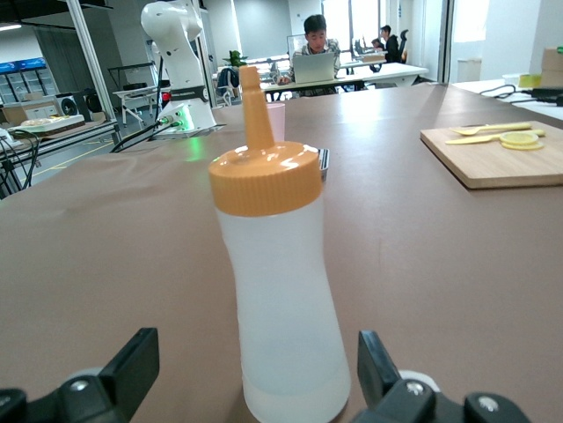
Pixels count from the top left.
**Question:** how should the end effector move to reach the bottle @ (266,185), relative to itself
(Unit: centimeters) No need to be exact. Digits only. Positive means right and down and forward.
**Answer:** 0, -7, -2

